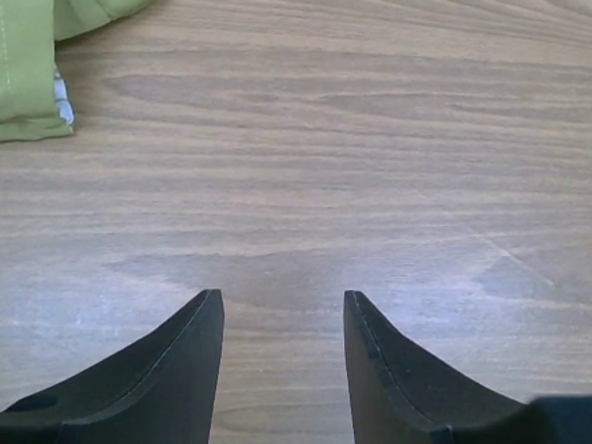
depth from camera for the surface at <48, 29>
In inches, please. It's roughly 9.0 inches from the lens.
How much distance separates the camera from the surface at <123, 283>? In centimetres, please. The depth is 25.9 centimetres.
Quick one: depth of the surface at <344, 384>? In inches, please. I'd estimate 10.5 inches.
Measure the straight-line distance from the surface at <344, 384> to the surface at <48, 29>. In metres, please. Best guess: 0.212 metres.
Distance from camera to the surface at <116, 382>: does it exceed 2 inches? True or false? True
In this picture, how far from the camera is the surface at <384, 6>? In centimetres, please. 30.5 centimetres or so.
